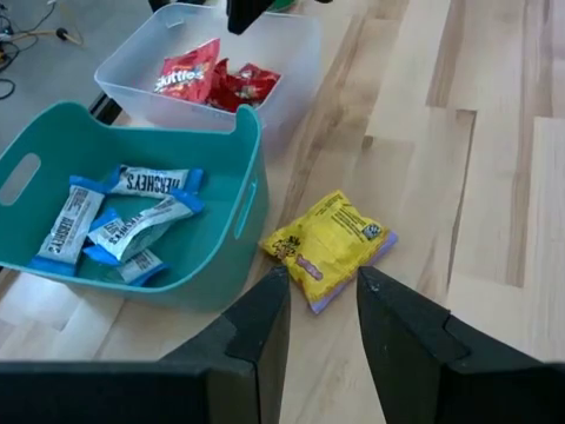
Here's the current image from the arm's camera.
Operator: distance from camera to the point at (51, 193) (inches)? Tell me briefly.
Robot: About 12.8 inches from the camera.
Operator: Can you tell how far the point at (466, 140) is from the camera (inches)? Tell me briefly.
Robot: Depth: 12.2 inches.
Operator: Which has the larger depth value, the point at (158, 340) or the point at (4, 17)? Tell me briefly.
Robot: The point at (4, 17) is deeper.
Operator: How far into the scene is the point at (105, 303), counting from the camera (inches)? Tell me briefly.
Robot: Maybe 11.7 inches.
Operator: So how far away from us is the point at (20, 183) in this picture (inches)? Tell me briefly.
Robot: Looks like 12.6 inches.
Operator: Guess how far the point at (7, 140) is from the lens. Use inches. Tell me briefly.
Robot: Estimated at 77.1 inches.
